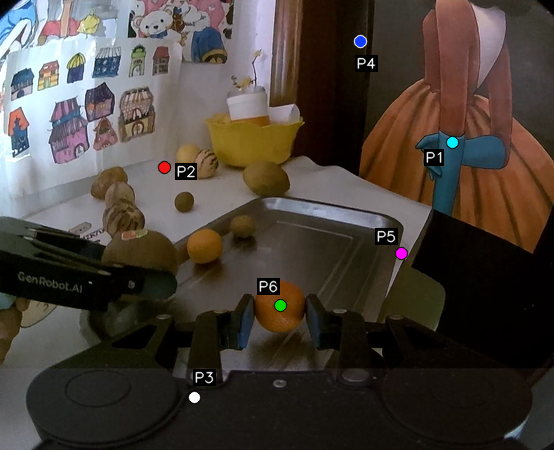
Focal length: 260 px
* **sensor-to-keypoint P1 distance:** 20.7 inches
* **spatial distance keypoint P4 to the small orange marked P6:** 30.1 inches
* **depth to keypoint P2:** 19.8 inches
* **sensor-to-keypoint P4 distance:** 21.7 inches
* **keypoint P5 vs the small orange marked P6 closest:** the small orange marked P6
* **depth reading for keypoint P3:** 1.8 inches
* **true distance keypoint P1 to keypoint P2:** 27.7 inches
